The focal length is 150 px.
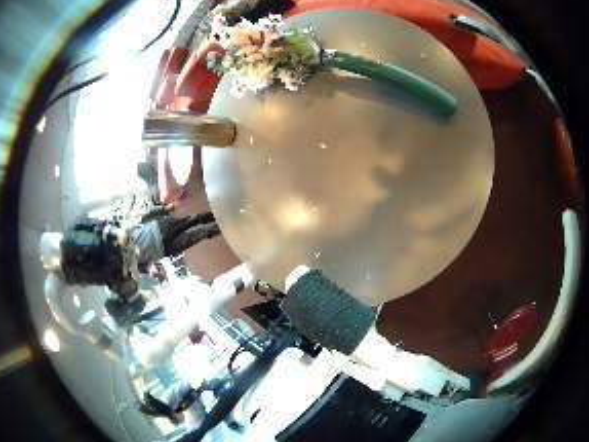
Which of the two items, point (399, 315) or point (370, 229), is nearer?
point (370, 229)

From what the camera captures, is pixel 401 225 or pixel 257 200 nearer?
pixel 401 225

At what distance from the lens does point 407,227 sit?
25.0cm

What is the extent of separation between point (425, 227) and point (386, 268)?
0.387 ft

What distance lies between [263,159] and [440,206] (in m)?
0.42

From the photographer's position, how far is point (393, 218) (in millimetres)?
263

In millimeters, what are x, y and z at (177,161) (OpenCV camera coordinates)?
(-1399, -718, 1521)

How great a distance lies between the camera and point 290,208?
39.6cm

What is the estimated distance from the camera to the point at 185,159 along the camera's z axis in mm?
1429

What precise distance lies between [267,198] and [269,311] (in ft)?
1.64

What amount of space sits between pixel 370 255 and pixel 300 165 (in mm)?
255

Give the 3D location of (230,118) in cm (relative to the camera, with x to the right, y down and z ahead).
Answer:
(-21.4, -34.3, 44.0)

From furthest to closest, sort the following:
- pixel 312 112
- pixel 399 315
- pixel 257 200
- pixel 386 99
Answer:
pixel 399 315, pixel 257 200, pixel 312 112, pixel 386 99

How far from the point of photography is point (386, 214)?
0.27 m

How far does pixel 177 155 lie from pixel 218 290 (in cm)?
181.7

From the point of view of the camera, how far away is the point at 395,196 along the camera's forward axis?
0.825ft

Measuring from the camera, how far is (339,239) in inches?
13.36

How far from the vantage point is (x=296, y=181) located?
1.199ft

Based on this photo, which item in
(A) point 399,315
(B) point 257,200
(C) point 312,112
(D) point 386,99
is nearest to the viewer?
(D) point 386,99

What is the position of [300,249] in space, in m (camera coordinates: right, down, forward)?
(0.016, 0.077, 0.411)

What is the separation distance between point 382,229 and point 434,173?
0.14m

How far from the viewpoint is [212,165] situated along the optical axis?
55.7 centimetres
